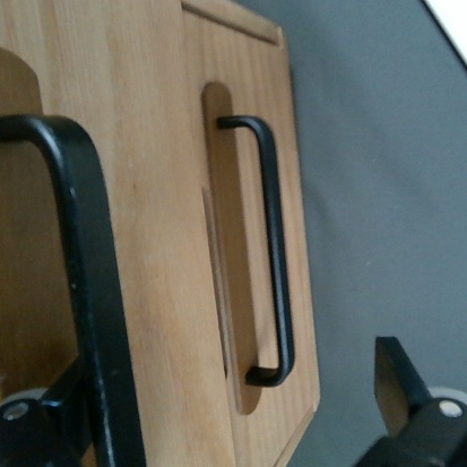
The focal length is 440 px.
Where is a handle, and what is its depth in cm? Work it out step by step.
Position in the image: (68, 150)
Edges: (30, 116), (141, 434)
Size in pixels = √((141 - 30)² + (434 - 116)²) = 337 px
Actual size ≈ 9.6 cm
Depth = focal length · actual size / size in pixels = 440 · 9.6 / 337 = 12.5 cm
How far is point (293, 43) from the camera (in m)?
0.372
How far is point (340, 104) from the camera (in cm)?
36.3
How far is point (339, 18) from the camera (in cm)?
35.2
